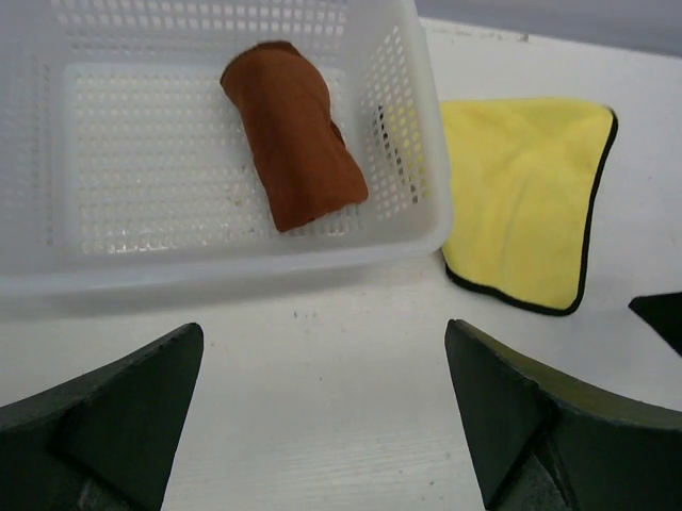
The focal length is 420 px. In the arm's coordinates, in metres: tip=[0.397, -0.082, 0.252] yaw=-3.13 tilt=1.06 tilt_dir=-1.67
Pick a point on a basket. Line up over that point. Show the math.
Basket: at (131, 188)
Going straight down, the gripper lands at: (281, 339)
Error right in the image ≈ -0.140 m
Error up in the image ≈ 0.132 m
Image right, in the arm's axes = (cos(yaw), sin(yaw)) = (cos(-3.13), sin(-3.13)) = (-1.000, -0.012)
Image up, in the arm's axes = (-sin(yaw), cos(yaw)) = (0.012, -1.000)
Move = error right × image right + error up × image up = -0.140 × (-1.000, -0.012) + 0.132 × (0.012, -1.000) = (0.142, -0.130) m
Target = tip + move = (0.397, -0.082) + (0.142, -0.130) = (0.539, -0.212) m
Length of the move = √(0.142² + (-0.130)²) = 0.193 m
Already lined up (within 0.02 m)? 0.193 ≥ 0.02, so no
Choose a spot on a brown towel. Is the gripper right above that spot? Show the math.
Brown towel: at (311, 178)
Going straight down, the gripper lands at: (281, 339)
Error right in the image ≈ 0.014 m
Error up in the image ≈ 0.129 m
Image right, in the arm's axes = (cos(yaw), sin(yaw)) = (cos(-3.13), sin(-3.13)) = (-1.000, -0.012)
Image up, in the arm's axes = (-sin(yaw), cos(yaw)) = (0.012, -1.000)
Move = error right × image right + error up × image up = 0.014 × (-1.000, -0.012) + 0.129 × (0.012, -1.000) = (-0.012, -0.129) m
Target = tip + move = (0.397, -0.082) + (-0.012, -0.129) = (0.385, -0.211) m
Length of the move = √((-0.012)² + (-0.129)²) = 0.130 m
Lined up (within 0.02 m)? 0.130 ≥ 0.02, so no
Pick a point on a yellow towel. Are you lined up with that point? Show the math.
Yellow towel: at (526, 157)
Going straight down, the gripper lands at: (281, 339)
Error right in the image ≈ 0.274 m
Error up in the image ≈ 0.211 m
Image right, in the arm's axes = (cos(yaw), sin(yaw)) = (cos(-3.13), sin(-3.13)) = (-1.000, -0.012)
Image up, in the arm's axes = (-sin(yaw), cos(yaw)) = (0.012, -1.000)
Move = error right × image right + error up × image up = 0.274 × (-1.000, -0.012) + 0.211 × (0.012, -1.000) = (-0.271, -0.214) m
Target = tip + move = (0.397, -0.082) + (-0.271, -0.214) = (0.126, -0.296) m
Length of the move = √((-0.271)² + (-0.214)²) = 0.345 m
Lined up (within 0.02 m)? 0.345 ≥ 0.02, so no
